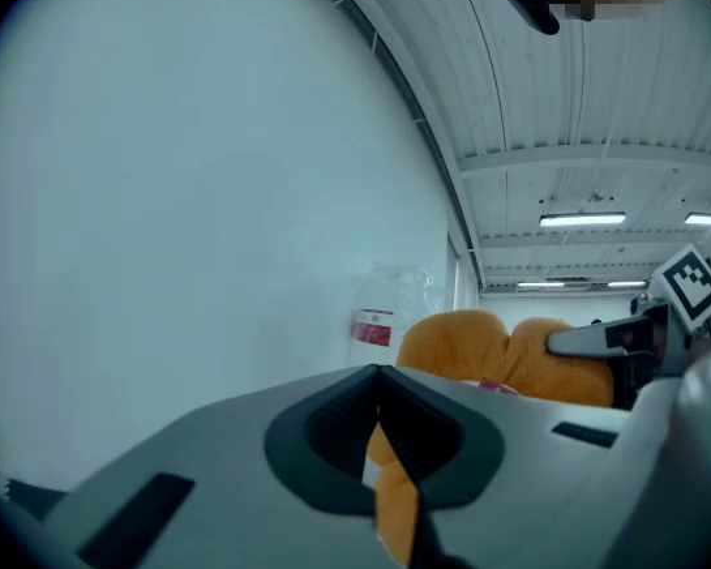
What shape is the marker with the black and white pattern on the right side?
Square, tilted to one side
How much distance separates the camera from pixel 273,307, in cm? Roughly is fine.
about 47 centimeters
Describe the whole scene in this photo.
A grey gripper part with a dark V-shaped opening fills the foreground, and a plush orange item sits behind it near another gripper-like device on the right. A clear plastic bag with a red and white label stands beside a large pale wall. Overhead, a white ceiling has several bright rectangular lights.
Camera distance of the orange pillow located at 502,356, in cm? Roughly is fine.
about 18 centimeters
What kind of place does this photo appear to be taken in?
It appears to be a large indoor space, like a warehouse or workshop, with a white ribbed ceiling.
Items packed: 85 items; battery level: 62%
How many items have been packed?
85 items have been packed.
